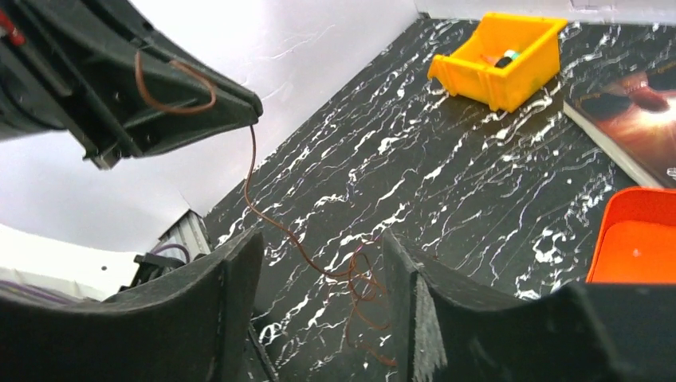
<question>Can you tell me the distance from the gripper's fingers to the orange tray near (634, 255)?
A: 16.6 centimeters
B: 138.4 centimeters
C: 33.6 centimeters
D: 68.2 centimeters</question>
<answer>C</answer>
